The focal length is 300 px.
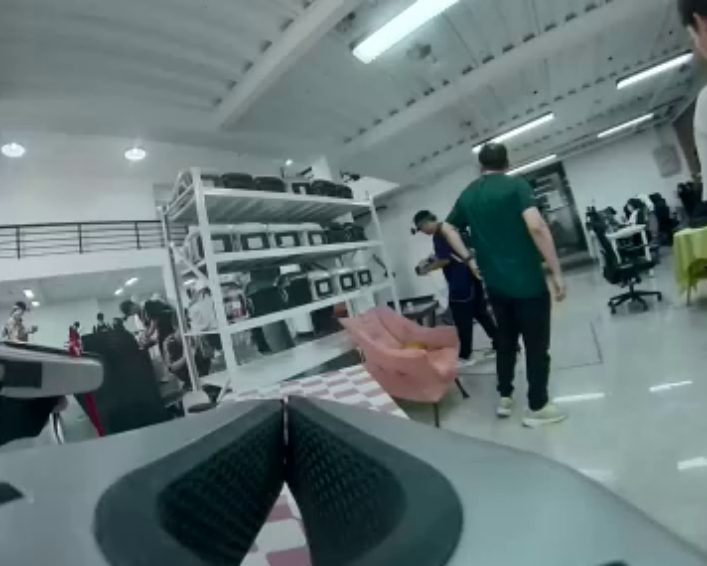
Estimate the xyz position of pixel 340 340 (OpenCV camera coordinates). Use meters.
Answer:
(-0.108, 0.520, 2.706)

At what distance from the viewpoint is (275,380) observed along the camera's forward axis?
1.776 m

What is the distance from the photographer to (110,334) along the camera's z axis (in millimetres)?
1273

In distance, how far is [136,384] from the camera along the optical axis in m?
1.314

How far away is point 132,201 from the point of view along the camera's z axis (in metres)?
6.155

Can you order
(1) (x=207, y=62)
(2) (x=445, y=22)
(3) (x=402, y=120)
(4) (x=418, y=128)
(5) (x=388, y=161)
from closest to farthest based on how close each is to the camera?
1. (1) (x=207, y=62)
2. (2) (x=445, y=22)
3. (3) (x=402, y=120)
4. (4) (x=418, y=128)
5. (5) (x=388, y=161)

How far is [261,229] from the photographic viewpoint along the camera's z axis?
2.079 m

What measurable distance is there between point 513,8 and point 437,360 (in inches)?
112.38

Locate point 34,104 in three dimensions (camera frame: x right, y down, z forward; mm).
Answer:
(-2090, -1193, 1076)

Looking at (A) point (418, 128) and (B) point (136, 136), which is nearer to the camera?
(B) point (136, 136)

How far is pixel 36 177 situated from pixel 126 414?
24.295 ft

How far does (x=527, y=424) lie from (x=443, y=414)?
0.632 metres

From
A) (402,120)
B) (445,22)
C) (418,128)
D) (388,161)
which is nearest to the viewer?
(445,22)

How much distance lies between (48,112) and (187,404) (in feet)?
7.436

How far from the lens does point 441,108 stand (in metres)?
3.070

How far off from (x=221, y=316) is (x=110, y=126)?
173.8 centimetres

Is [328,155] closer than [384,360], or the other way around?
[384,360]

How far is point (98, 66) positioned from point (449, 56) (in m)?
3.003

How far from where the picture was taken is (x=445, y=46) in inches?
88.60

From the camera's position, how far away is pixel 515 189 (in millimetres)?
1592

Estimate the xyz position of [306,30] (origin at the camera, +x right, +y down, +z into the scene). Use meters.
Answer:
(-0.229, -1.631, 1.542)

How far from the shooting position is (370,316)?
255.1 centimetres

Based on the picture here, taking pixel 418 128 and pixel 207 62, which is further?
pixel 418 128
